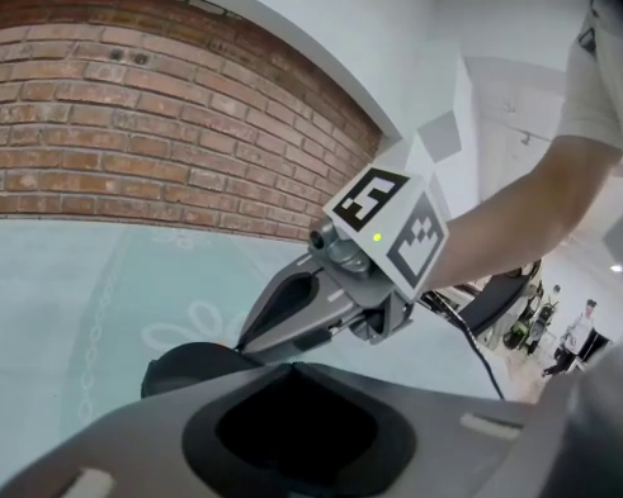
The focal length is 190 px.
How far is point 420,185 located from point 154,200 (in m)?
0.61

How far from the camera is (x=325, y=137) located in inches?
29.31

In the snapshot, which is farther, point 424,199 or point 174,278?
point 174,278

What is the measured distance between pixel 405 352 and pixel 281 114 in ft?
2.44

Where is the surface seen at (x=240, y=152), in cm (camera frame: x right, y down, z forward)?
(-21.5, -31.2, 55.5)

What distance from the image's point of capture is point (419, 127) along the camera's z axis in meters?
0.83

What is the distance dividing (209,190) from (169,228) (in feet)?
0.58

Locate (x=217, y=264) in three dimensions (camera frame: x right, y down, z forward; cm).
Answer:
(-18.1, 2.7, 34.0)

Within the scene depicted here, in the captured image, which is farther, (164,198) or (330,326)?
(164,198)

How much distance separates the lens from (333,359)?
0.21m

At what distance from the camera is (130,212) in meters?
0.39

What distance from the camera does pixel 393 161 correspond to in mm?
919

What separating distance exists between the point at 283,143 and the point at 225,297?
59.2 centimetres

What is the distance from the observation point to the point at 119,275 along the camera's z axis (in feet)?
0.61

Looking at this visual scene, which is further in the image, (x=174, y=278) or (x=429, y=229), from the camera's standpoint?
(x=174, y=278)

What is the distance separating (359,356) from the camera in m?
0.23

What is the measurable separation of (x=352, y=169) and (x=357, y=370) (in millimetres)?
897

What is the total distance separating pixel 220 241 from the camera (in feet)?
1.56

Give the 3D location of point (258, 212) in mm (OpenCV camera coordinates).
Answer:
(-190, -136, 674)

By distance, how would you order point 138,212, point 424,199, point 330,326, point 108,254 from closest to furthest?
1. point 424,199
2. point 330,326
3. point 108,254
4. point 138,212

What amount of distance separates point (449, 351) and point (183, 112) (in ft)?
2.82

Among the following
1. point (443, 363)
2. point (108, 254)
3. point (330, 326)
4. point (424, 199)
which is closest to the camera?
point (424, 199)

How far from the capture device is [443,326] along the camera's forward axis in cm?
43.2
